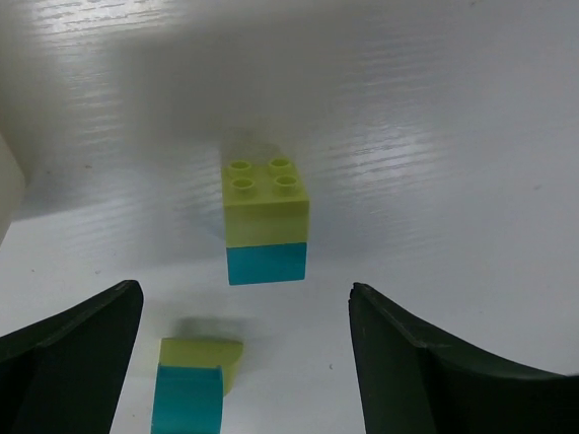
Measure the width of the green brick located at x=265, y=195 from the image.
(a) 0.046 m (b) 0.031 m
(b)
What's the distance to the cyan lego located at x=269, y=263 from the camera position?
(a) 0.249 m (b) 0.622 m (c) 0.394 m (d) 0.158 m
(d)
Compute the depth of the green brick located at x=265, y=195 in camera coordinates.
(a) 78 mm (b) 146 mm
(b)
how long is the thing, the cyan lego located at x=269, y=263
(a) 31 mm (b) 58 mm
(a)
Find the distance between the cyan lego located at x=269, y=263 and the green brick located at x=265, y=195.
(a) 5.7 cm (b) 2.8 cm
(b)
